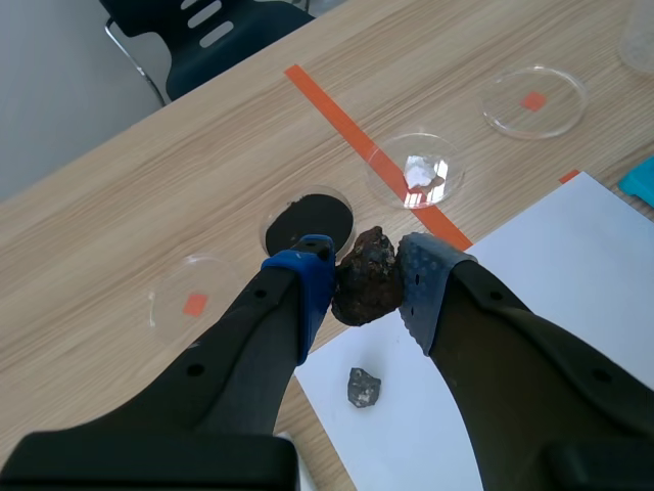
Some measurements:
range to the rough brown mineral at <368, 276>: 139 millimetres
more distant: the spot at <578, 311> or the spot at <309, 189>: The spot at <309, 189>
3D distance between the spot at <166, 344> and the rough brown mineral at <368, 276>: 270 millimetres
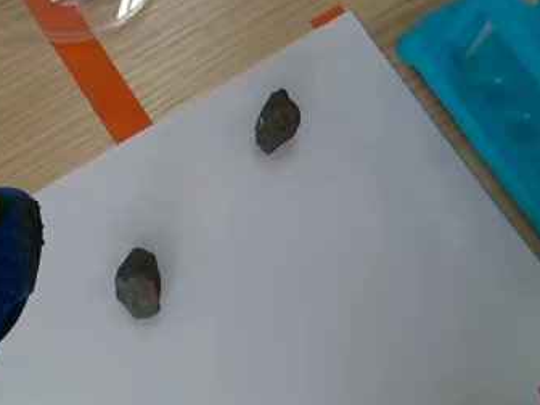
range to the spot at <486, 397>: 287 millimetres
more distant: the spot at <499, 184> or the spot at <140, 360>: The spot at <499, 184>
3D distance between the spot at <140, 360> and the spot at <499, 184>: 190 millimetres
